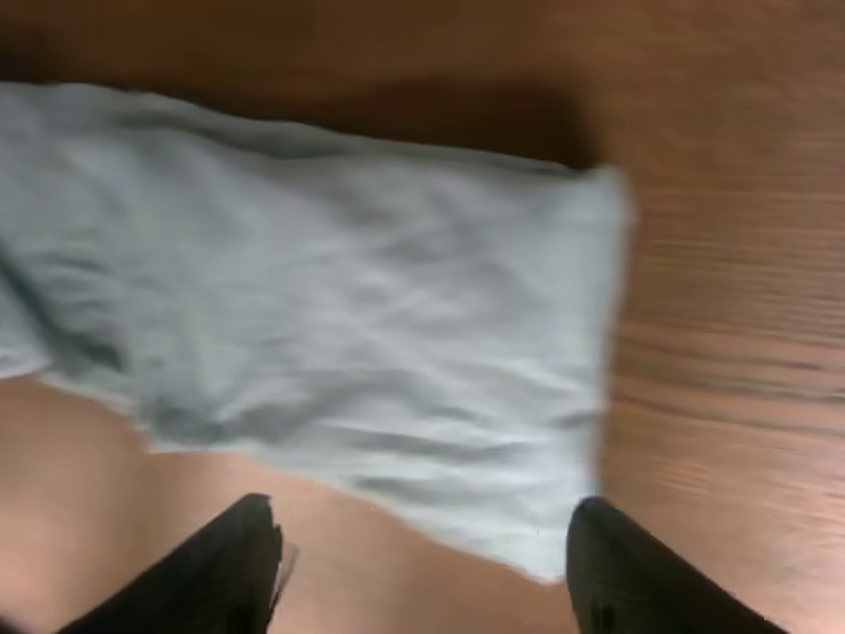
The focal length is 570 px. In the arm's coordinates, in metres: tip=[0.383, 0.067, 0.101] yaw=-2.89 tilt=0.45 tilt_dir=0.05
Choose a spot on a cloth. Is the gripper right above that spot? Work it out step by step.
Cloth: pixel (326, 296)
Spot straight below the gripper: (557, 330)
Gap right in the picture ~ -0.083 m
Gap up in the picture ~ 0.001 m
Picture right, in the arm's axes = (cos(yaw), sin(yaw)) = (cos(-2.89), sin(-2.89)) = (-0.969, -0.249)
Picture up, in the arm's axes = (-sin(yaw), cos(yaw)) = (0.249, -0.969)
Move = gap right * picture right + gap up * picture up = -0.083 * (-0.969, -0.249) + 0.001 * (0.249, -0.969) = (0.081, 0.020) m
New position = tip + move = (0.383, 0.067) + (0.081, 0.020) = (0.464, 0.087) m
Length of the move = sqrt(0.081**2 + 0.020**2) = 0.083 m
Lined up (within 0.02 m)? 0.083 >= 0.02, so no
